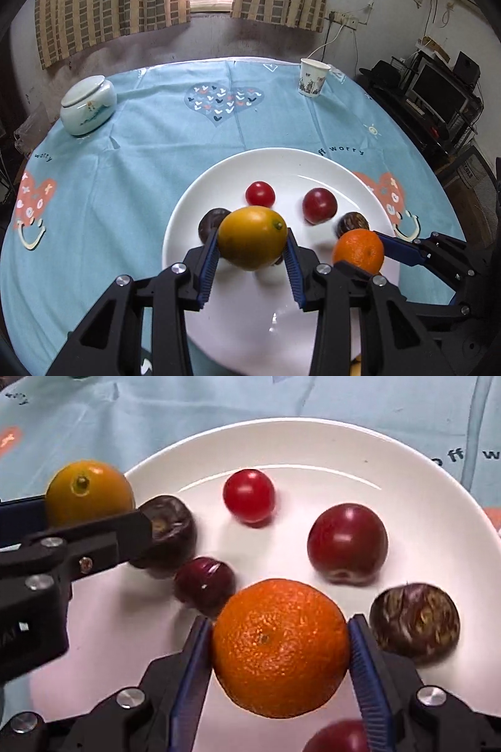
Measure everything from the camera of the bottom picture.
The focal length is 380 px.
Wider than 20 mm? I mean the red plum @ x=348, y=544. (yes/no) Yes
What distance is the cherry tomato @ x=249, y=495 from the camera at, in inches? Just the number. 8.5
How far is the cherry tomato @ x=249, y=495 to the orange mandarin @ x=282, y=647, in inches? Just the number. 4.9
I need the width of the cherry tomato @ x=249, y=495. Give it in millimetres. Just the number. 32
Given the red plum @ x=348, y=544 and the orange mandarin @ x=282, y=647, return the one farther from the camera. red plum
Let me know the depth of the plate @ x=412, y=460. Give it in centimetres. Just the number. 20.7
